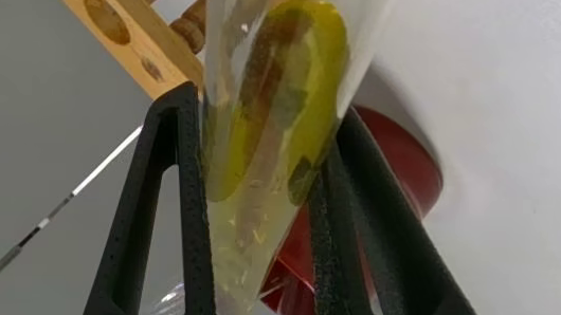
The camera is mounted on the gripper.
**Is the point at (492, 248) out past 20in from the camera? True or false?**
false

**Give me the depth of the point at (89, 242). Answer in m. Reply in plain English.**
Relative to the camera, the point at (89, 242) sits at a depth of 0.430m.

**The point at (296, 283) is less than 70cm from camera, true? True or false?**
true

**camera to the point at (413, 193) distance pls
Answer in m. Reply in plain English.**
Looking through the camera, the point at (413, 193) is about 0.324m away.

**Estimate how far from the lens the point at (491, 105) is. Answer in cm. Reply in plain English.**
The point at (491, 105) sits 27.8cm from the camera.

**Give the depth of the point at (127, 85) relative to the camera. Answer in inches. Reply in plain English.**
The camera sees the point at (127, 85) at a depth of 17.6in.

